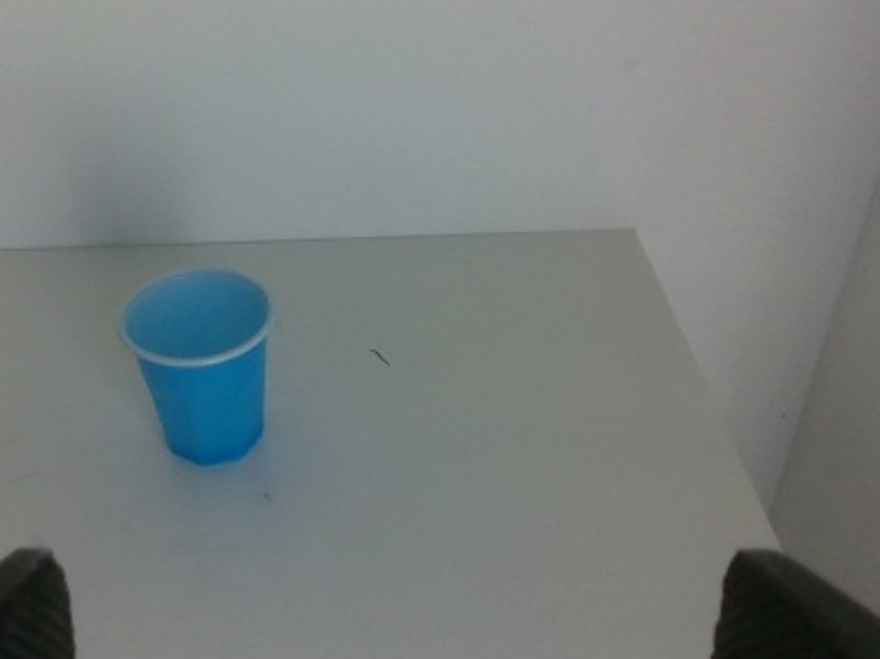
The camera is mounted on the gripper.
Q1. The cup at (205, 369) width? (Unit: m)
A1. about 0.056 m

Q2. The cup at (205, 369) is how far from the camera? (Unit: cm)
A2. about 46.6 cm

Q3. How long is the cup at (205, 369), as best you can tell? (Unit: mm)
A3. about 94 mm

